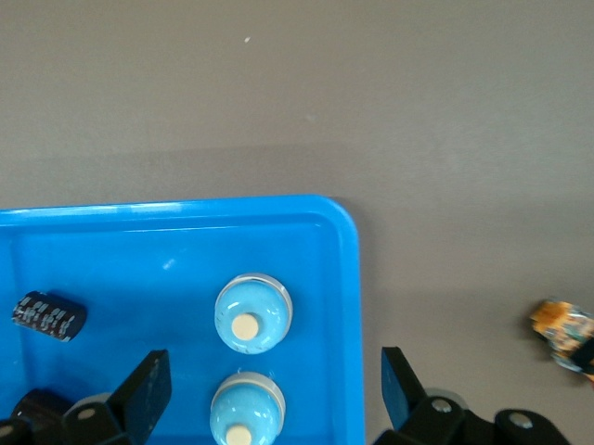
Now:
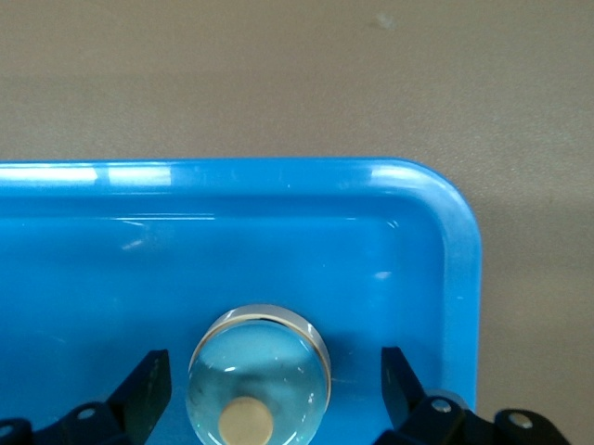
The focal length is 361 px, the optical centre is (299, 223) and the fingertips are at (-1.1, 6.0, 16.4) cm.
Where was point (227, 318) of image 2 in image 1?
[235, 279]
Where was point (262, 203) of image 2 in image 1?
[250, 218]
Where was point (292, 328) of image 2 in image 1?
[269, 283]
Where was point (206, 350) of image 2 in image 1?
[225, 294]
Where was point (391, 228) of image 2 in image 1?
[317, 229]
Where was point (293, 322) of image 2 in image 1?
[269, 280]
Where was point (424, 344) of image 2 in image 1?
[334, 293]
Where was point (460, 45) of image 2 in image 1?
[353, 129]
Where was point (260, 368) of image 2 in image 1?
[252, 301]
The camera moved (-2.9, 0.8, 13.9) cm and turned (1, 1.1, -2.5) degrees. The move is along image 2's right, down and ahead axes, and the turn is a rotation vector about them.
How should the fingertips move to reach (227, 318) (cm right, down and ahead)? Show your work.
Same point in image 1: (235, 279)
Lens distortion: small
Without the rotation = (235, 279) rotated by (-1, -1.1, 2.5) degrees = (225, 283)
Shift in y = 283 − 318 = -35 px
Pixels from centre = 283 − 223 = 60 px
Depth = (focal length × move down − pixels from centre × move ahead) ÷ shift = (361 × 0.8 − 60 × 13.9) ÷ (-35) = (288.8 − 834) ÷ (-35) = -545.2 ÷ (-35) = 15.6 cm
Right of the camera = (x − centre x) × depth ÷ focal length = (227 − 299) × 15.6 ÷ 361 = -3.1 cm
Down from the camera = (y − centre y) × depth ÷ focal length = (318 − 223) × 15.6 ÷ 361 = 4.1 cm
Offset = (right, down, depth) − fingertips = (-3.1, 4.1, 15.6) − (-1.1, 6.0, 16.4) = (-2.0, -1.9, -0.8) cm
If I closed now, would that point be between the fingertips? no
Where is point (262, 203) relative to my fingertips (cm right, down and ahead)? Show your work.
Same point in image 1: (250, 218)
Lens distortion: small, but the parallax is too slight for a reliable depth
Estimated depth ≈ 14.9 cm
Right of the camera = (x − centre x) × depth ÷ focal length = (262 − 299) × 14.9 ÷ 361 = -1.5 cm
Down from the camera = (y − centre y) × depth ÷ focal length = (203 − 223) × 14.9 ÷ 361 = -0.8 cm
Offset = (right, down, depth) − fingertips = (-1.5, -0.8, 14.9) − (-1.1, 6.0, 16.4) = (-0.4, -6.8, -1.5) cm
If I closed now, would that point be between the fingertips? no
